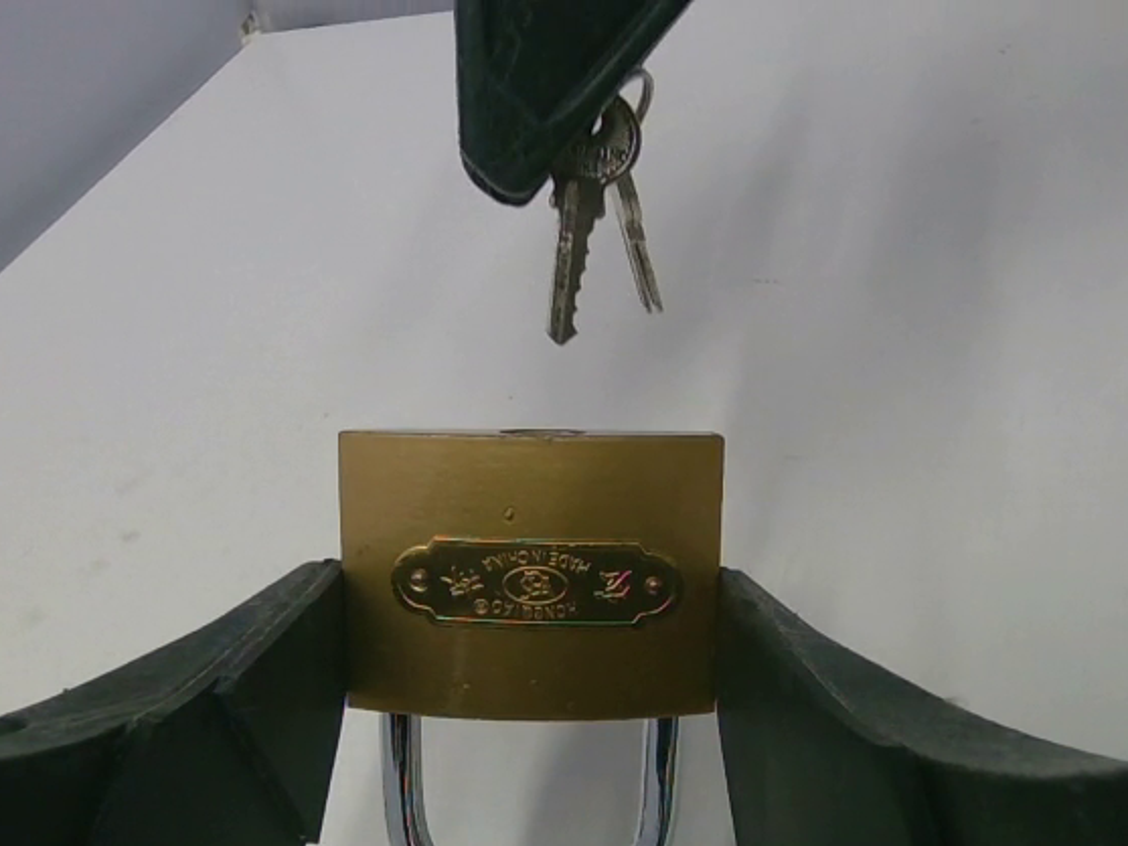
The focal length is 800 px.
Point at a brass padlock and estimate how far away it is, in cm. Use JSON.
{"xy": [533, 571], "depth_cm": 13.5}
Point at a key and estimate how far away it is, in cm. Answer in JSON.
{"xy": [600, 156], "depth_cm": 14.0}
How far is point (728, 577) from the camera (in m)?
0.135
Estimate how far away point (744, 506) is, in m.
0.263
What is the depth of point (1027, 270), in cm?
29.7
